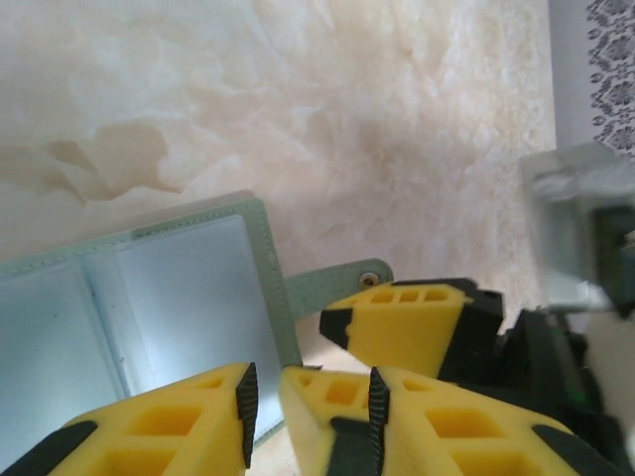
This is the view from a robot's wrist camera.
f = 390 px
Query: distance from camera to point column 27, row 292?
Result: ~11.1cm
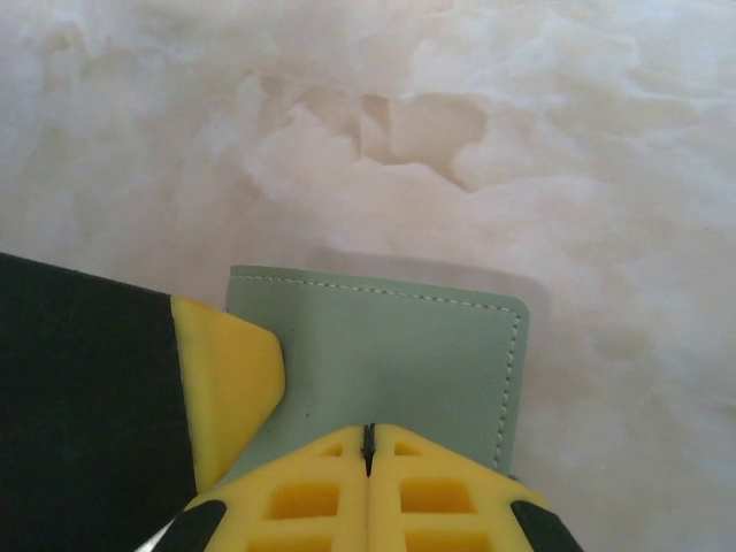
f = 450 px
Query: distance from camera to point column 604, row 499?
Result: ~10.6cm
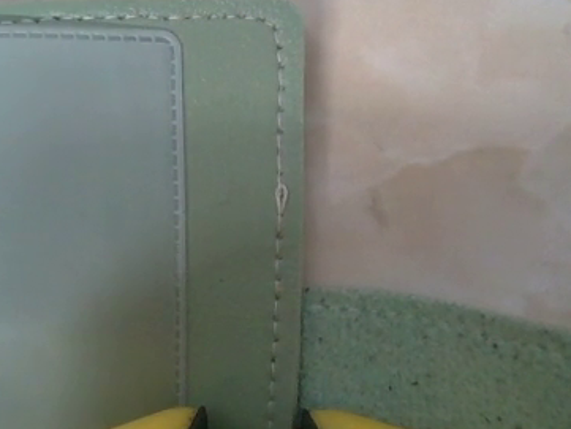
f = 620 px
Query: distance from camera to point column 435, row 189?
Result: ~8.9cm
